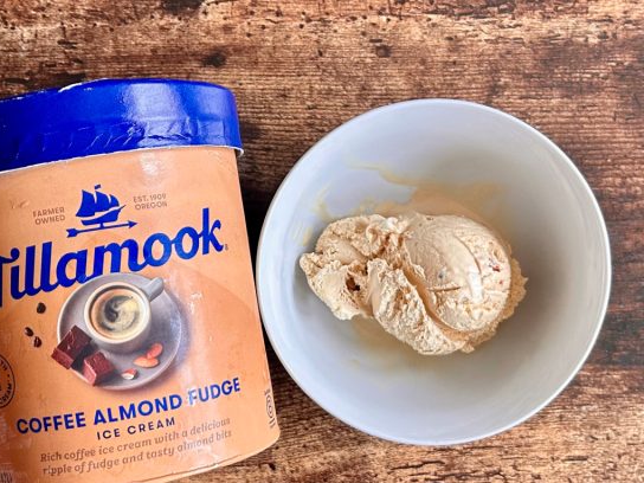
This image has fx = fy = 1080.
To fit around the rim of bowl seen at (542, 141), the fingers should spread 15 cm.
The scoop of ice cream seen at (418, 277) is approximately 6 cm in width.
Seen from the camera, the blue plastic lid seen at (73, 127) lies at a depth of 41 cm.
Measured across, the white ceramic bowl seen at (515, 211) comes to 16 cm.
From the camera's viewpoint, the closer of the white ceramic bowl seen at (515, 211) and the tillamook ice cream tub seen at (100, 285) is the tillamook ice cream tub.
